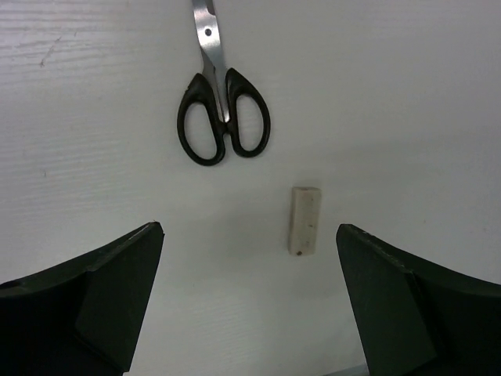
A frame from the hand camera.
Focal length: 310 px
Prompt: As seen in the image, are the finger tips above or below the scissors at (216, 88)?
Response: Below

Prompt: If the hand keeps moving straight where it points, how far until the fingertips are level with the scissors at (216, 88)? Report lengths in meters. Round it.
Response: 0.10 m

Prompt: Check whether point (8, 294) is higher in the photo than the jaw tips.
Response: No

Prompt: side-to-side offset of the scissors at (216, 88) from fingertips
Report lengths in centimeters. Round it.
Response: Left 2 cm

